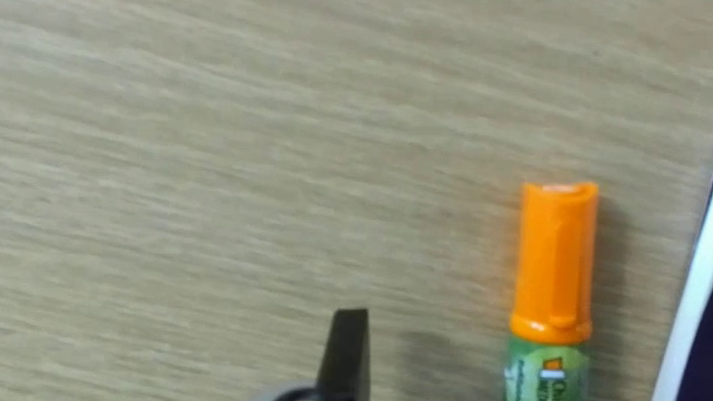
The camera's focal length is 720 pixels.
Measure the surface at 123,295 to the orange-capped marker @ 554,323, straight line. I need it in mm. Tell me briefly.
roughly 99 millimeters

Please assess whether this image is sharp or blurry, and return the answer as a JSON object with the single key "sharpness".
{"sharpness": "blurry"}

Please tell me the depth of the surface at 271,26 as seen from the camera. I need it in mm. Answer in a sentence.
The depth is 159 millimeters.

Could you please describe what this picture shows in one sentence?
The picture shows a wood-grained surface with an orange-capped, green-bodied cylindrical item at the lower right, a dark object at the bottom edge, and part of a dark item with a pale border at the right edge.

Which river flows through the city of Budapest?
The Danube

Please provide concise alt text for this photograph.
A green tube with an orange cap on a wood-grained surface.

